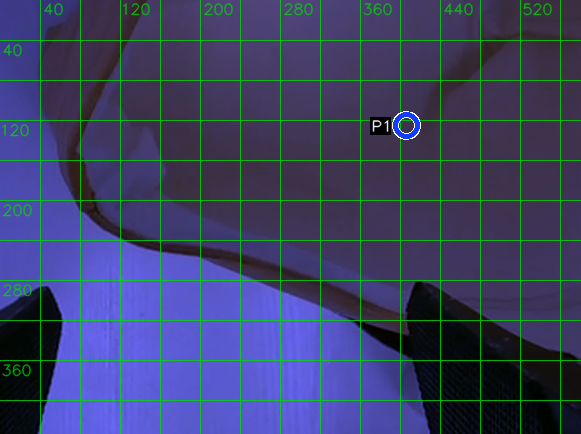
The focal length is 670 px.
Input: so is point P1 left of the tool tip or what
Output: No.
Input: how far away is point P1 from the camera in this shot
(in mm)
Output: 471 millimetres.
